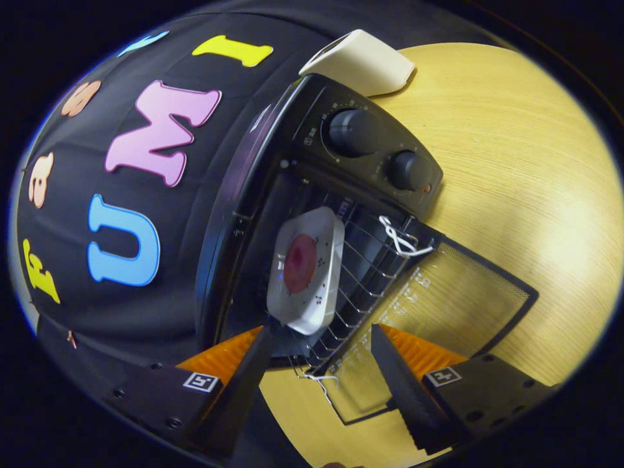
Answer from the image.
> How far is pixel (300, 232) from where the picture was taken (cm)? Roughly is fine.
About 26 cm.
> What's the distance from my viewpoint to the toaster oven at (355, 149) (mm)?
About 119 mm.
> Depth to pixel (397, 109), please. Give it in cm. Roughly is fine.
About 29 cm.
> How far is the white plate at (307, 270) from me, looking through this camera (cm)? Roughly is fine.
About 23 cm.
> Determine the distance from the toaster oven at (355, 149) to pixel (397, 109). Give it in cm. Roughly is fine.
About 28 cm.
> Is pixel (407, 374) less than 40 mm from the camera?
No.
